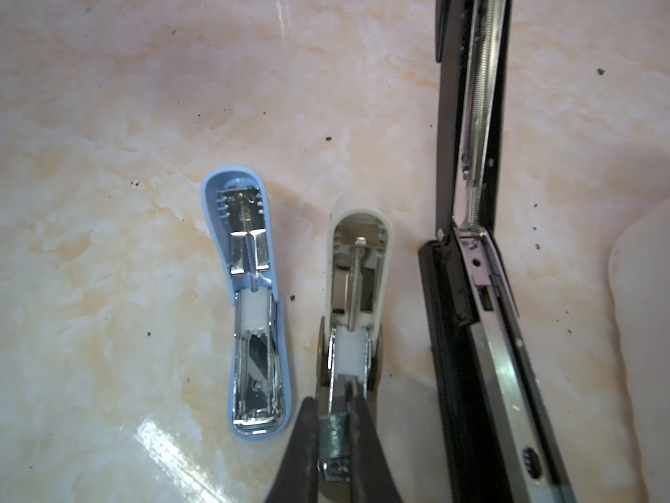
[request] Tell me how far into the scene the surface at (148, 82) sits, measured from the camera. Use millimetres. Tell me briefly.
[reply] The estimated depth of the surface at (148, 82) from the camera is 219 millimetres.
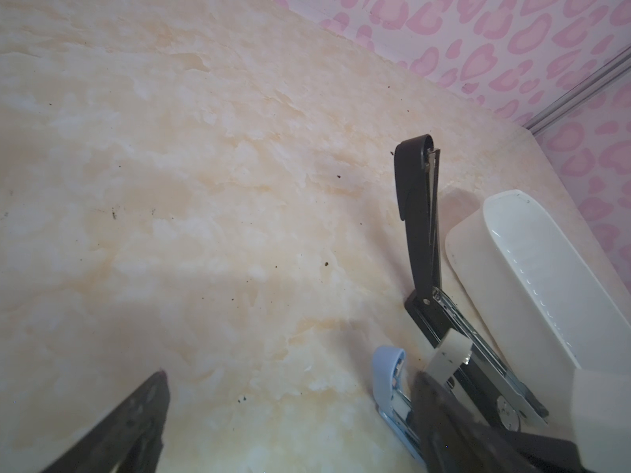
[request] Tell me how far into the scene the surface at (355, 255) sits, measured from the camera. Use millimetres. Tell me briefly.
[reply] The estimated depth of the surface at (355, 255) from the camera is 283 millimetres.
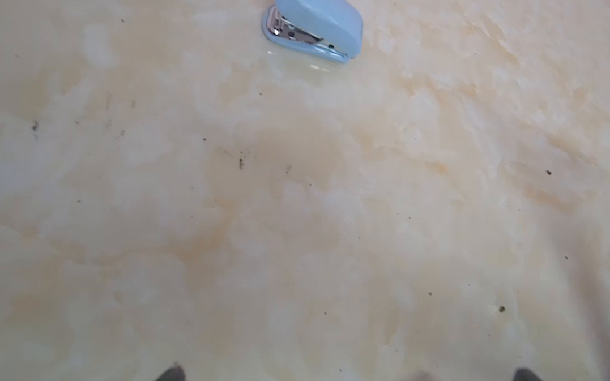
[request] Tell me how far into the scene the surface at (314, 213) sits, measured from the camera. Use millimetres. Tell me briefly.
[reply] The estimated depth of the surface at (314, 213) from the camera is 218 millimetres.
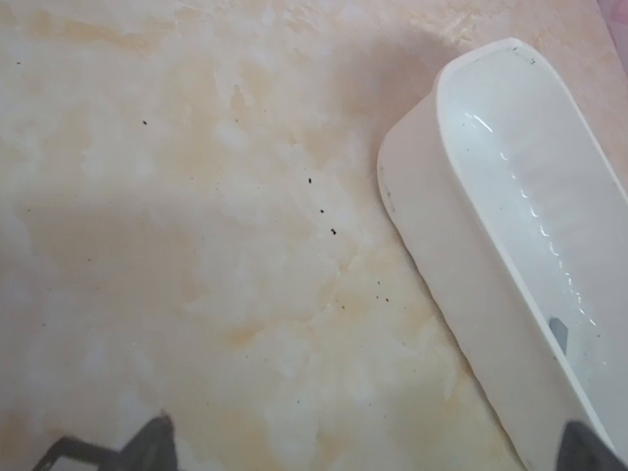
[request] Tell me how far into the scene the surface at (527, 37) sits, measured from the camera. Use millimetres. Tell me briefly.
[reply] The estimated depth of the surface at (527, 37) from the camera is 462 millimetres.
